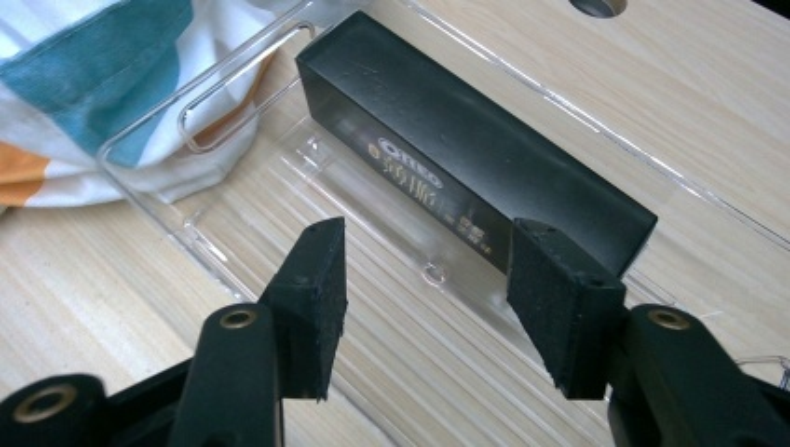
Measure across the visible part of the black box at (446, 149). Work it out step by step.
Physical size ≈ 18.3 cm
Edges: (304, 49), (621, 273)
Apparent size = √((621 - 304)² + (273 - 49)²) = 388 px
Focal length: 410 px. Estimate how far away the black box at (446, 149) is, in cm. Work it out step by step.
Distance from the camera = focal length × physical size / apparent size = 410 × 18.3 / 388 = 19.3 cm
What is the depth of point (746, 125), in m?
0.28
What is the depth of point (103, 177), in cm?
21.2
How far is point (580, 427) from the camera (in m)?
0.20
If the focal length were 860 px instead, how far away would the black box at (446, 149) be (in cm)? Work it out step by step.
Distance from the camera = focal length × physical size / apparent size = 860 × 18.3 / 388 = 40.6 cm
